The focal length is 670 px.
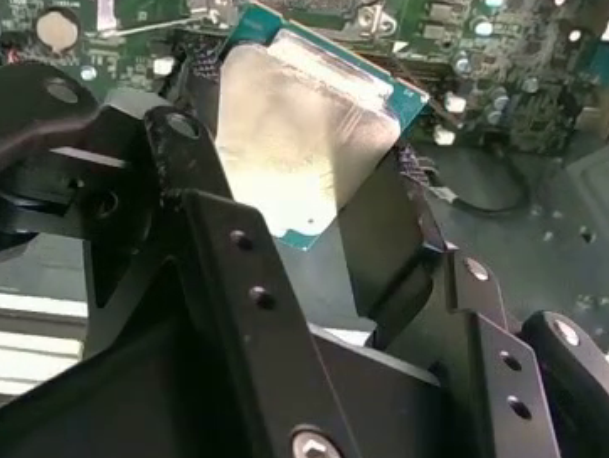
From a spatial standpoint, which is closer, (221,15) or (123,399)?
(123,399)

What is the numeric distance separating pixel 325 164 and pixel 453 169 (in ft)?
0.716

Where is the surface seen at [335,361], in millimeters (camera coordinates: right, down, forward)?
(4, 17, 87)

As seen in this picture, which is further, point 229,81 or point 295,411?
point 229,81

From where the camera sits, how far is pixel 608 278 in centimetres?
28.6

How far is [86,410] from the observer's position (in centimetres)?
6.4

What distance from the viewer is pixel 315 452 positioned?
6.5 centimetres

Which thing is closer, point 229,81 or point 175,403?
point 175,403

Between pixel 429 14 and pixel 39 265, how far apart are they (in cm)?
20.9

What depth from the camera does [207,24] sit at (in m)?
0.317

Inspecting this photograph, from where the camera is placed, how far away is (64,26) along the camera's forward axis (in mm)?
309

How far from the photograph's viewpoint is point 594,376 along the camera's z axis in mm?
108

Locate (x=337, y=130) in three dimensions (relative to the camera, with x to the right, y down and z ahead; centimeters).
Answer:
(0.7, -2.2, 14.6)

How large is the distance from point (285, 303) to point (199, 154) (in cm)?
3.5

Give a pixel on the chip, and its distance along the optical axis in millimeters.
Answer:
[295, 132], 145 millimeters

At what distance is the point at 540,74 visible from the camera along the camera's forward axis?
34.6cm

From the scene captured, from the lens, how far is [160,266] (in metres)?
0.091

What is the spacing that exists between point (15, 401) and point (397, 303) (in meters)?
0.079
